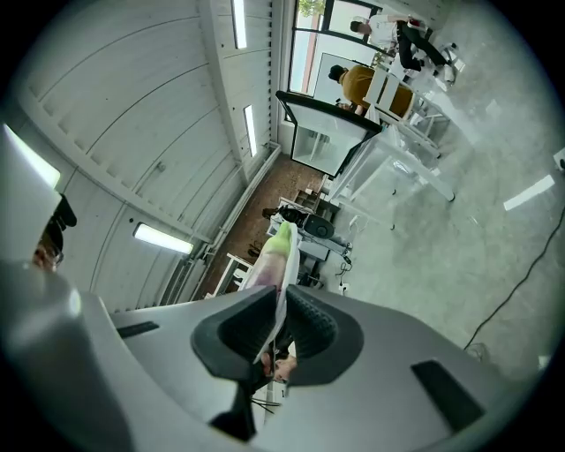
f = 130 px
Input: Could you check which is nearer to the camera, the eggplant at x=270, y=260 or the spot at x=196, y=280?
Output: the eggplant at x=270, y=260
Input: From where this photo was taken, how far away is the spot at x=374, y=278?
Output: 1.16 m
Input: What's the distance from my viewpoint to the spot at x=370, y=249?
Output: 1.47 m
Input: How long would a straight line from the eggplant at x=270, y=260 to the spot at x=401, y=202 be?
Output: 1.73 m
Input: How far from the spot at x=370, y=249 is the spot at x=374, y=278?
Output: 0.42 m
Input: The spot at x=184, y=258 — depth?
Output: 2.29 m
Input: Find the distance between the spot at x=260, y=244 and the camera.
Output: 3.54 m
